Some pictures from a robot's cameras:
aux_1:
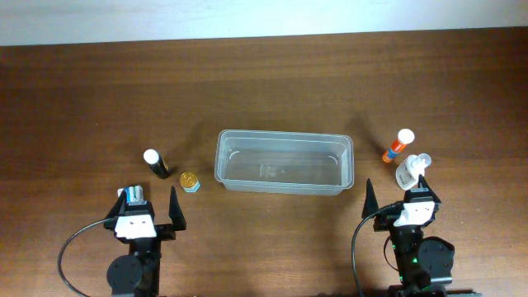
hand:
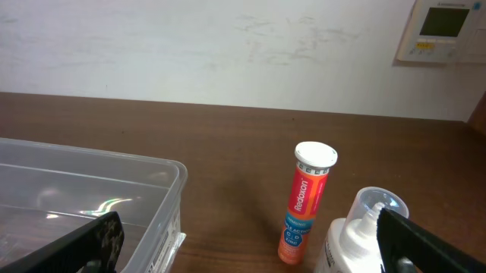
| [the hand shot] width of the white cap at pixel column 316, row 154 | 1.4 in |
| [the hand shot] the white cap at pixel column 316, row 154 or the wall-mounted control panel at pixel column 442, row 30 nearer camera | the white cap |
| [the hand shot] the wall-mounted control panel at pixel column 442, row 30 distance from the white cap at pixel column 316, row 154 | 20.6 in |
